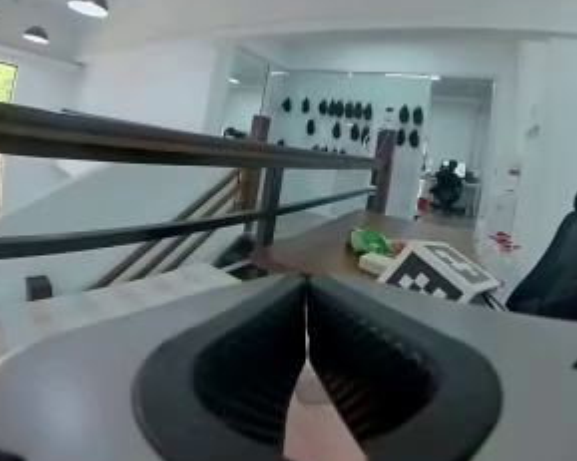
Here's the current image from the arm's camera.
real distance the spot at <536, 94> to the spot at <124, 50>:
590 cm
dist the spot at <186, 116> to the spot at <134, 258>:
232 cm
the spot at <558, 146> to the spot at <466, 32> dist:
117 cm
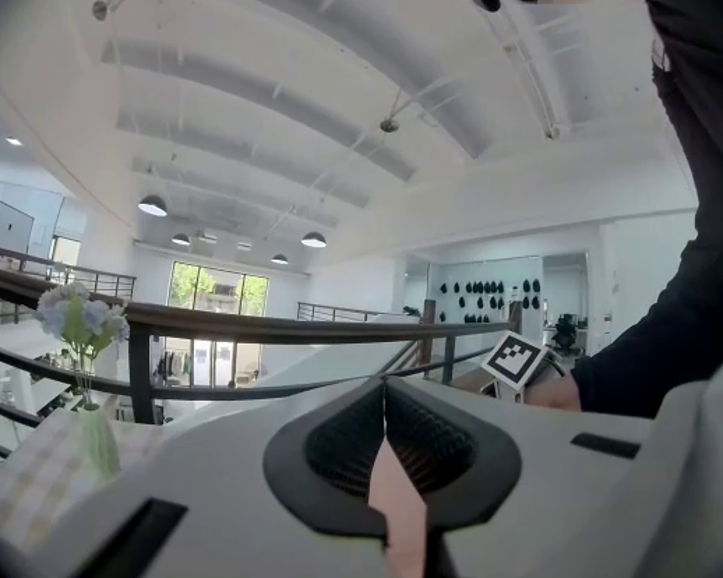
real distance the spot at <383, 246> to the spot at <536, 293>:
329 cm
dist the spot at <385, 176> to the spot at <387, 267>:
187 cm
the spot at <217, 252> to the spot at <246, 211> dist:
147 cm
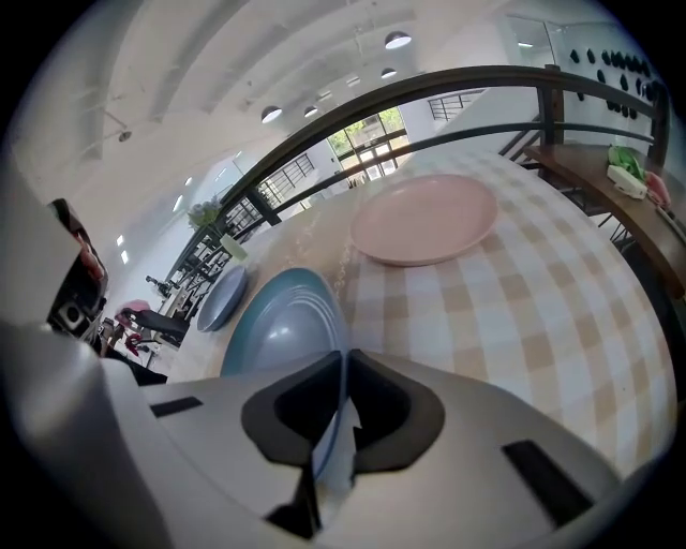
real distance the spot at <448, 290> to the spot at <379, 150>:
860 cm
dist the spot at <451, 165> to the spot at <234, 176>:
647 cm
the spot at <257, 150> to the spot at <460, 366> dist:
647 cm
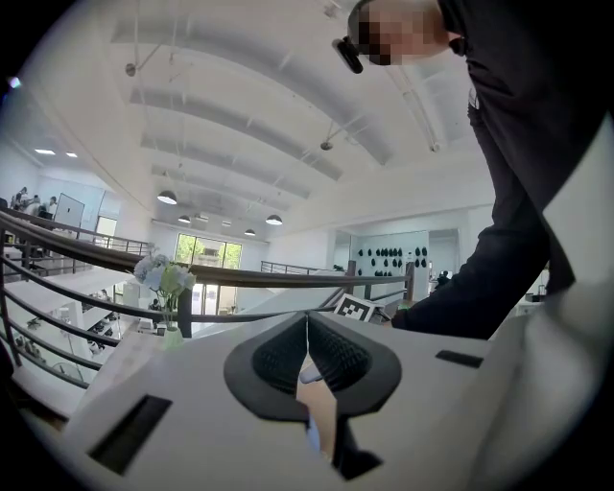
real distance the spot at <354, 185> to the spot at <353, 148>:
104 cm
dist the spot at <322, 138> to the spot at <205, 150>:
311 cm
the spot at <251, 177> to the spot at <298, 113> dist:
243 cm
